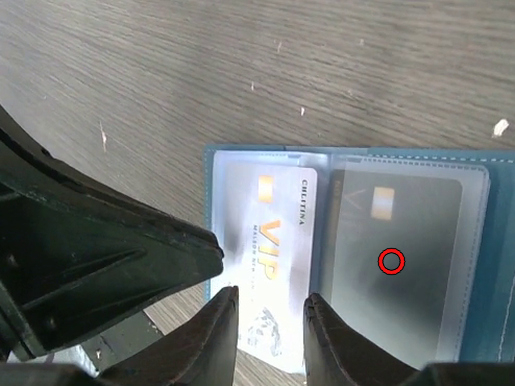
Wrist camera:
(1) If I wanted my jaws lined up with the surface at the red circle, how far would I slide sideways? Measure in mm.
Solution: right: 44
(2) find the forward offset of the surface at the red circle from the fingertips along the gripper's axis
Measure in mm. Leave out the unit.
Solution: 9
